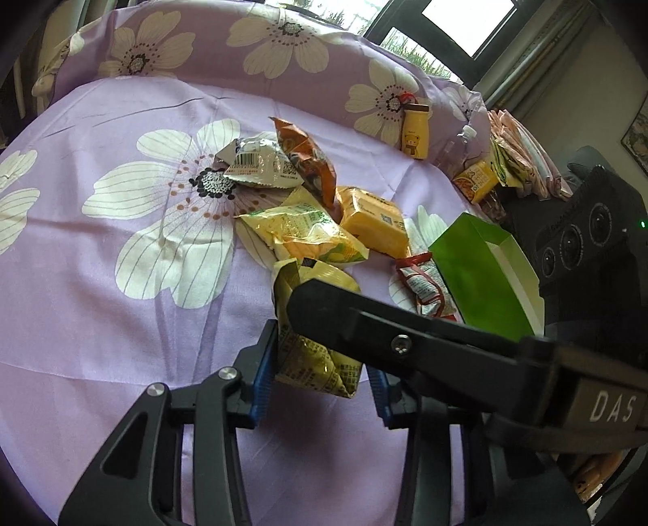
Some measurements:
From where the picture was taken, the green box seen at x=482, y=275 is about 230 mm away.
In the real scene, the green box seen at x=482, y=275 and the point at x=475, y=127 are separated by 546 mm, point to point.
Seen from the camera, of the point at x=304, y=106 and the point at x=227, y=451 the further one is the point at x=304, y=106.
The camera's distance to the point at x=441, y=98 comes out to 507 mm.
The point at x=473, y=108 has a depth from the camera of 515 mm.
